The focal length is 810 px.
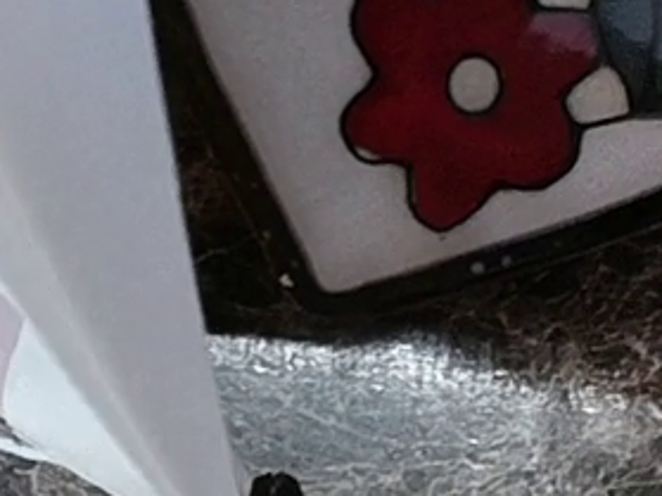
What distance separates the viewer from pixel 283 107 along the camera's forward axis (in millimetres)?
125

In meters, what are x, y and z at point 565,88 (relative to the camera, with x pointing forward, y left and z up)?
(0.113, -0.034, 0.022)

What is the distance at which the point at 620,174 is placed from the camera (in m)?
0.111

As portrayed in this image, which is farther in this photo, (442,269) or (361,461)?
(361,461)

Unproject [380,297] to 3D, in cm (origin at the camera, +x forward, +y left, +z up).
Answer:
(12.7, -0.8, -0.8)

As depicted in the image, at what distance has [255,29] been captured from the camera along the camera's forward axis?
0.402 ft

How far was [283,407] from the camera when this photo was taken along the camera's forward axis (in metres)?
0.157

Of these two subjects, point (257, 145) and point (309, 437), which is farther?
point (309, 437)

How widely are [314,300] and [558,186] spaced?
1.66 inches

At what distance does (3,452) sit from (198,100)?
0.111 meters

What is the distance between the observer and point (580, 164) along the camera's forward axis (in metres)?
0.113

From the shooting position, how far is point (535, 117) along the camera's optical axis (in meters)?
0.115

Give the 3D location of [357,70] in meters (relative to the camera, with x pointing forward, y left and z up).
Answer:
(0.122, -0.004, 0.027)

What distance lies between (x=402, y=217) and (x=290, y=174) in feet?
0.062

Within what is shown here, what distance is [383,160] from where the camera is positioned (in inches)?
4.85

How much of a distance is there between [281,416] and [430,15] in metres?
0.082

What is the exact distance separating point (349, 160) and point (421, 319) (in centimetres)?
3.5

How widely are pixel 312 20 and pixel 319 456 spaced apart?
8.5 centimetres

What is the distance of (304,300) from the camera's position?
0.130 meters

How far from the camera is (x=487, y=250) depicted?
11.9cm

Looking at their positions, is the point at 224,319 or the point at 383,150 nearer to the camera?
the point at 383,150
